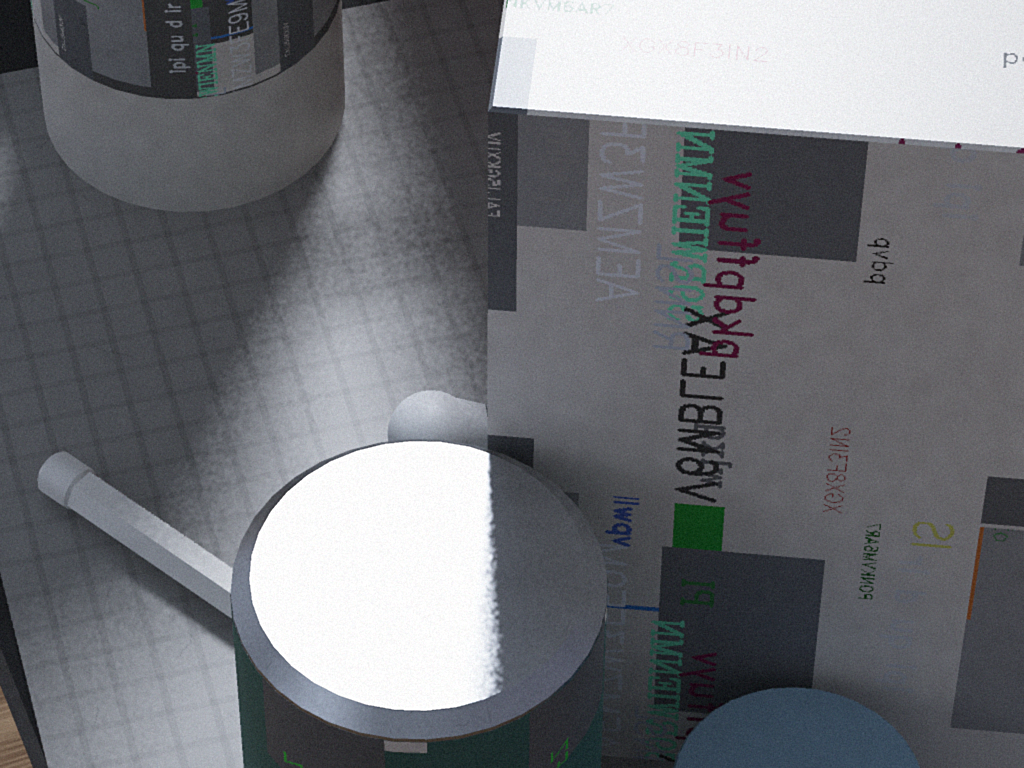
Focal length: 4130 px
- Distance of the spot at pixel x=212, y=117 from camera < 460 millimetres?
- No.
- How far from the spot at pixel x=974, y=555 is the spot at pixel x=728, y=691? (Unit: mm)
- Straight line: 73 millimetres.
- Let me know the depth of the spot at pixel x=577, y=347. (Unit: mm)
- Looks like 808 millimetres.
